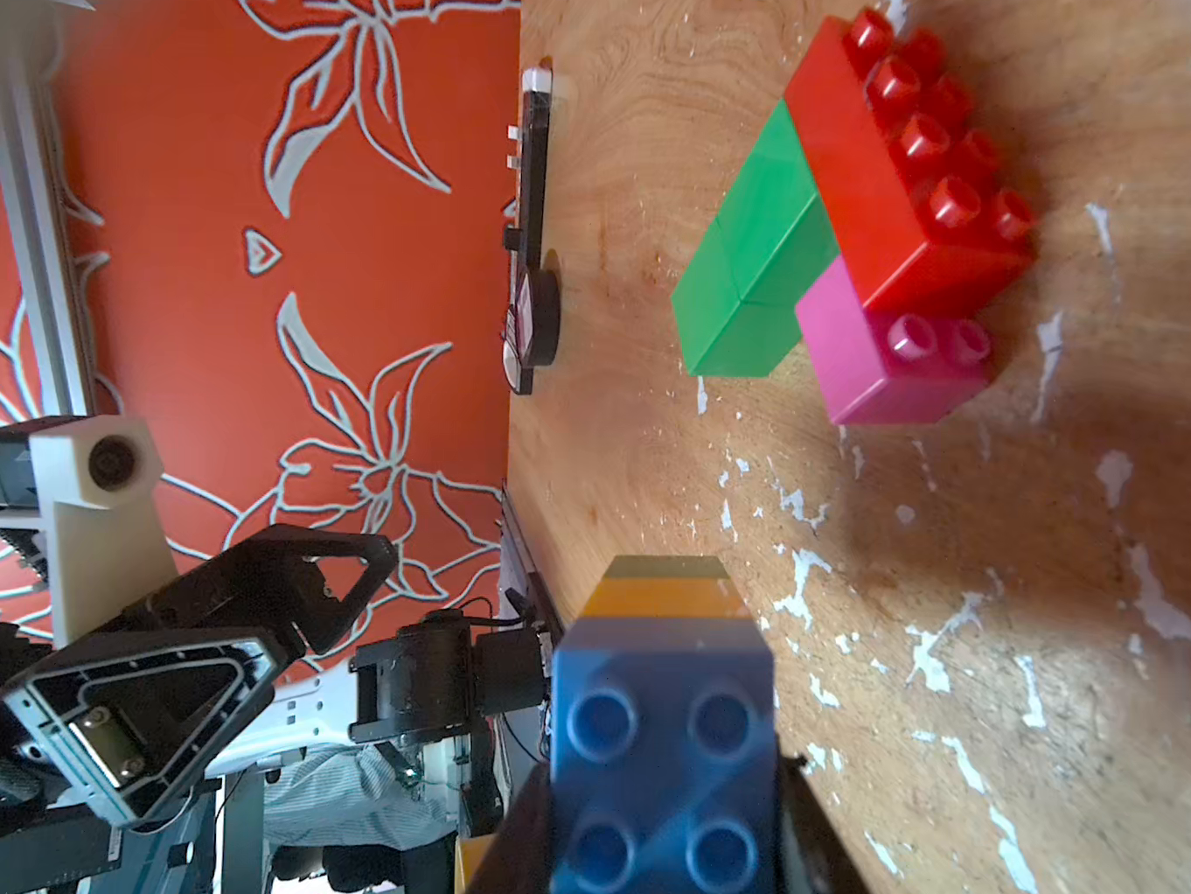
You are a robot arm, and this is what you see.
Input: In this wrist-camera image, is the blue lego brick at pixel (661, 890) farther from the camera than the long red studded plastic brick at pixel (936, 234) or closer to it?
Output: Closer
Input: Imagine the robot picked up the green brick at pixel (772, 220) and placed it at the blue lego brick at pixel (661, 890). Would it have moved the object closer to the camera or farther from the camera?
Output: Closer
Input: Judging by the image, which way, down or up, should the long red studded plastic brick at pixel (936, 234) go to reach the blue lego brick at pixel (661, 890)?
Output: Down
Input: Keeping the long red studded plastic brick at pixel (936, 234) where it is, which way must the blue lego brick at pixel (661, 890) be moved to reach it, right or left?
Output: Right
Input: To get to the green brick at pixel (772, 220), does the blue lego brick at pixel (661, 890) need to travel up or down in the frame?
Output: Up
